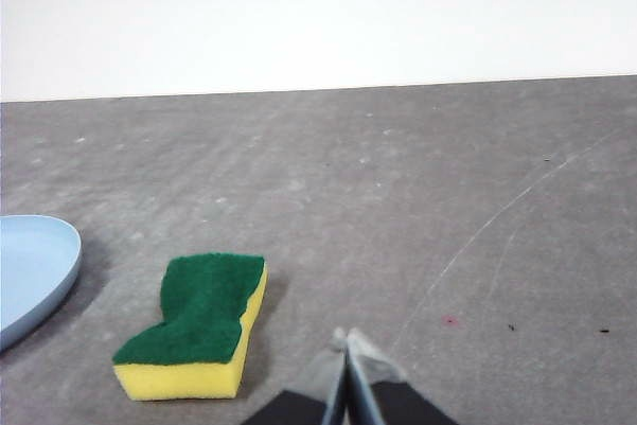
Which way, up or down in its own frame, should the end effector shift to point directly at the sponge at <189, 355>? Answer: down
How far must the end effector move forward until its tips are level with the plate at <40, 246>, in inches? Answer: 10.5 inches
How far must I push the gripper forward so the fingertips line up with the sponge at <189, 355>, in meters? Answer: 0.099 meters
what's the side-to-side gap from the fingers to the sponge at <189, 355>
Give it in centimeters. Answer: left by 8.3 centimeters
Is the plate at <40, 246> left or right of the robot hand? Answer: left
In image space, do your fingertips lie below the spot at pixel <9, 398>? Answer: no
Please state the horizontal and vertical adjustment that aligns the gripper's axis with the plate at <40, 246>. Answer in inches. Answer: left by 10.2 inches, then down by 2.7 inches
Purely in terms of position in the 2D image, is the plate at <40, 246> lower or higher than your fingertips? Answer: higher
